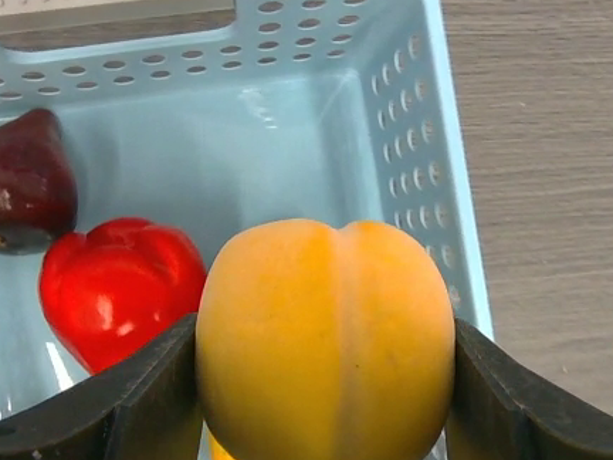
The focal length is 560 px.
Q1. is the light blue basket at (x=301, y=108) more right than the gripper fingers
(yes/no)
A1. No.

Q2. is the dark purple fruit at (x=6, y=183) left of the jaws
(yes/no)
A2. Yes.

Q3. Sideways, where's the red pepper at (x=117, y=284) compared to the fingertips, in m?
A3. left 0.071

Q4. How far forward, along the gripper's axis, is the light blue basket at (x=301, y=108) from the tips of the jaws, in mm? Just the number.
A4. 135

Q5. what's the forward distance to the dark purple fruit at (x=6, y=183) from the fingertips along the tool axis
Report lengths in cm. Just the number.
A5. 6.5

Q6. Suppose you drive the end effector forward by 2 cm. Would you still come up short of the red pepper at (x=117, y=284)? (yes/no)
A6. Yes.

